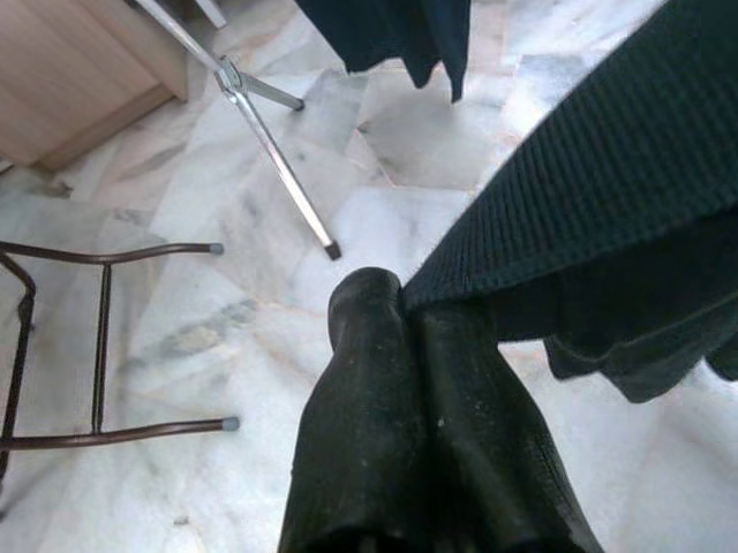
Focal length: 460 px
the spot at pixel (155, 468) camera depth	875 mm
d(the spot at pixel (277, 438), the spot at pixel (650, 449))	559 mm
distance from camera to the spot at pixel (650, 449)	588 mm
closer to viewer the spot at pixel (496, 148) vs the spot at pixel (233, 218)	the spot at pixel (496, 148)
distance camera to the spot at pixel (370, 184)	916 mm
